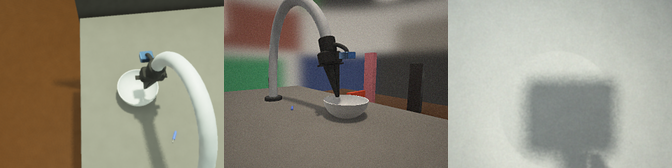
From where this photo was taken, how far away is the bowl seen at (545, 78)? around 0.210m
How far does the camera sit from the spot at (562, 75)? around 0.208m
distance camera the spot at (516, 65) around 0.211m
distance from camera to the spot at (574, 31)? around 0.203m
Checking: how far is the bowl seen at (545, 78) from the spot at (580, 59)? around 0.023m
